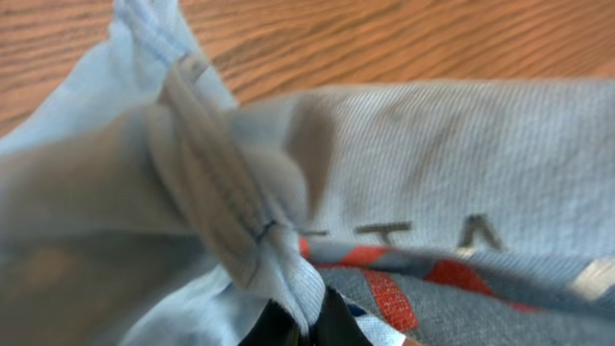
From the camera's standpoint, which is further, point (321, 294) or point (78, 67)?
point (78, 67)

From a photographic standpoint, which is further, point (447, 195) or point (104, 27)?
point (104, 27)

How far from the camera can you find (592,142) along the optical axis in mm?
100

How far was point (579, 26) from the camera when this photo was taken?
32.2 centimetres

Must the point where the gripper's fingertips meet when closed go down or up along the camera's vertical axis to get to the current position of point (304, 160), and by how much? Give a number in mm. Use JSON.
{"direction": "up", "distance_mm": 39}

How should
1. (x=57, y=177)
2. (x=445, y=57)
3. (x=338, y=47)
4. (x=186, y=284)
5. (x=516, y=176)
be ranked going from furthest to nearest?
1. (x=445, y=57)
2. (x=338, y=47)
3. (x=186, y=284)
4. (x=57, y=177)
5. (x=516, y=176)

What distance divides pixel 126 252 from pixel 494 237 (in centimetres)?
15.3

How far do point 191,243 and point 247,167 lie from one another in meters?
0.053

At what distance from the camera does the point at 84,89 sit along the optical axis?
136 millimetres

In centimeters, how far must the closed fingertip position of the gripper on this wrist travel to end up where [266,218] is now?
3.4

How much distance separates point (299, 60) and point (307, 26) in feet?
0.068

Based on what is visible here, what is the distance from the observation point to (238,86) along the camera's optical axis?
0.550ft

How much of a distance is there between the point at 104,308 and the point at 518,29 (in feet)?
1.192

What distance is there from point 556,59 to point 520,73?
0.212 ft

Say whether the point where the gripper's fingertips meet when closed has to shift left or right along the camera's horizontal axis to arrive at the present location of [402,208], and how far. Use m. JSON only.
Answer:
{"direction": "right", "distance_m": 0.035}

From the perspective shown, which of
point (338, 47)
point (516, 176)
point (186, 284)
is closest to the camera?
point (516, 176)

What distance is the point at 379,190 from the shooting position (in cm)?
11.5

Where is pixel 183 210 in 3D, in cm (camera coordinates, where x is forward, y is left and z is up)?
(14.3, 5.8, -1.6)

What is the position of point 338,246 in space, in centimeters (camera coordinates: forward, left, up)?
(12.8, -1.2, -3.0)

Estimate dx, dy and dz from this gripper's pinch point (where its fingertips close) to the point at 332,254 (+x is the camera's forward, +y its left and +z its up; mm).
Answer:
(35, -11, 0)

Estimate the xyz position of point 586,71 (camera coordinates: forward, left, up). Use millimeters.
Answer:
(335, -301, 111)

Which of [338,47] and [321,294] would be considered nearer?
[321,294]

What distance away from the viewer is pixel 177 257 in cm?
15.0

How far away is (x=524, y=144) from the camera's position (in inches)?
4.10

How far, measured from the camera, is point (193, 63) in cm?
15.5

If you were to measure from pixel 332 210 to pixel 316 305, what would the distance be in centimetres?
5.3

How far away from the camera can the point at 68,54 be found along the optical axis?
13.3 centimetres
